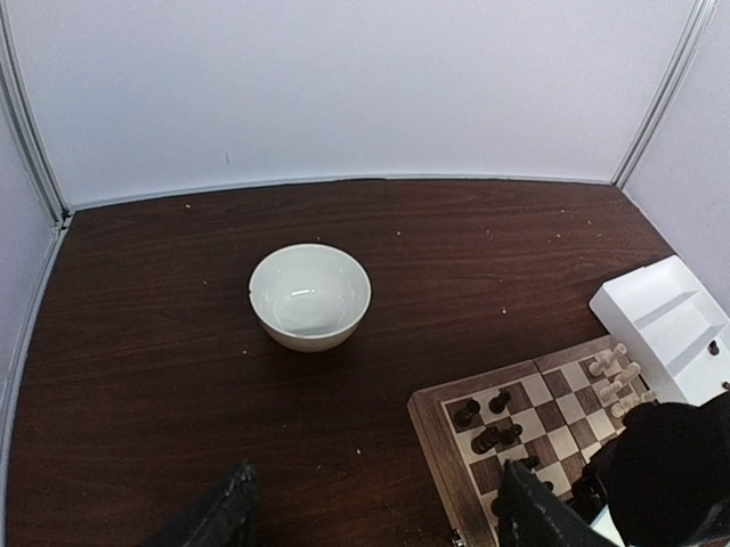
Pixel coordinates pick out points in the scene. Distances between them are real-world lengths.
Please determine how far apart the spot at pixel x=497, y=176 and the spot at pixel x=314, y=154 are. 34.9 centimeters
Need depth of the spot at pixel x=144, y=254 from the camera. 44.0 centimeters
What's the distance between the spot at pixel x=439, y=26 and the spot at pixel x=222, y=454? 59.9 centimeters
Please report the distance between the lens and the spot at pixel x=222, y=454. 30.3 centimeters
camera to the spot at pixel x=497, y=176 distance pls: 69.0 centimeters
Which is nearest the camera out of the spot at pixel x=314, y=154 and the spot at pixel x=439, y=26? The spot at pixel x=439, y=26
